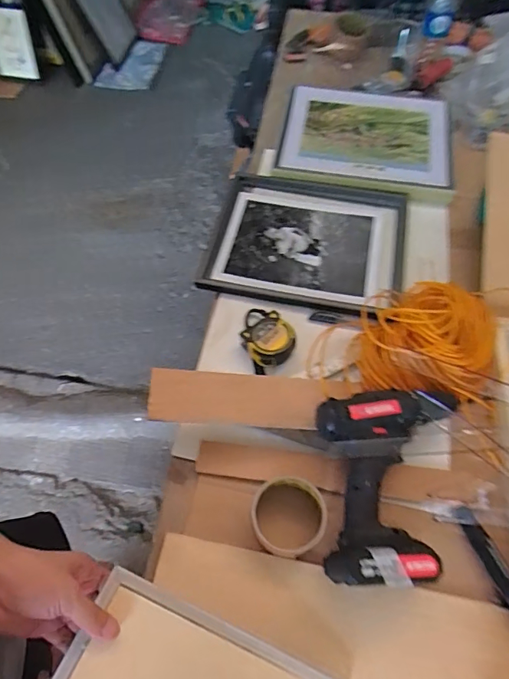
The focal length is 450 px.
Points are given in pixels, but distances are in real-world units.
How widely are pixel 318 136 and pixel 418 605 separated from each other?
2.615ft

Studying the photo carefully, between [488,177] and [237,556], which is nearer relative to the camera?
[237,556]

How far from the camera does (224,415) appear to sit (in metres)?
0.551

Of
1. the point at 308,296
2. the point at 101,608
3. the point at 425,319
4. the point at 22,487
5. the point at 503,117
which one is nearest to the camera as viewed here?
the point at 101,608

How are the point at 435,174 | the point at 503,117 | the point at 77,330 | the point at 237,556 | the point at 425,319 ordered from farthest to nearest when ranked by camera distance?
the point at 77,330
the point at 503,117
the point at 435,174
the point at 425,319
the point at 237,556

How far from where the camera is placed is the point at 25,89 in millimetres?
2347

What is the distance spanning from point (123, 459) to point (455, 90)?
127.7cm

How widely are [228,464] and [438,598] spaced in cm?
27.9

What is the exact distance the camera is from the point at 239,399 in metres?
0.550

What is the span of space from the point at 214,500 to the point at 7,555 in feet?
0.778

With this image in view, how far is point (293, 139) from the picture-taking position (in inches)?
34.26

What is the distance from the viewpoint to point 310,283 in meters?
0.705

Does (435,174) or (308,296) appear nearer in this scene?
(308,296)

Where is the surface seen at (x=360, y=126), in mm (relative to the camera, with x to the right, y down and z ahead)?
(209, -421, 879)

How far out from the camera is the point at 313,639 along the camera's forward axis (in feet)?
1.533

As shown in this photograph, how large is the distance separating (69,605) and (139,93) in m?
2.576

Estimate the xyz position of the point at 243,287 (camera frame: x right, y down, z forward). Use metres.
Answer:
(-0.018, -0.083, 0.703)

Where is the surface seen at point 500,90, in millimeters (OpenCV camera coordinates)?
(490, -494, 886)

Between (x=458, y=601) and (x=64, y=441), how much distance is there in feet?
3.964

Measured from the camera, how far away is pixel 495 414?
574 millimetres

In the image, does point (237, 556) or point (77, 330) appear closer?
point (237, 556)

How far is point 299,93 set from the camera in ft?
3.090

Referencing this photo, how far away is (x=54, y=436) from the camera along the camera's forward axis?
1.385 meters
